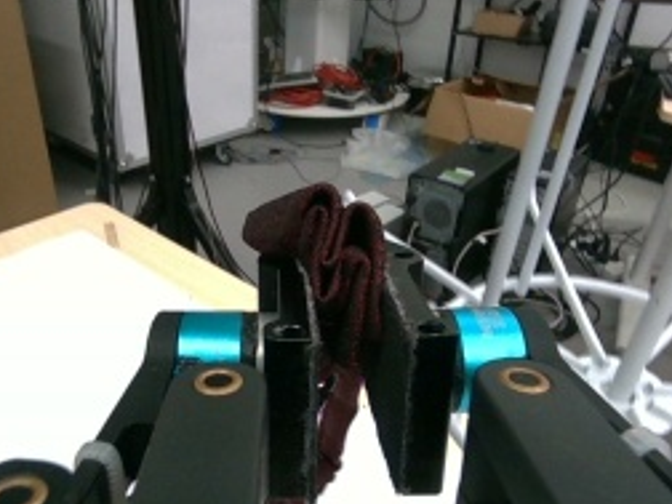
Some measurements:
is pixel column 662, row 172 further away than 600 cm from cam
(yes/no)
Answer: No.
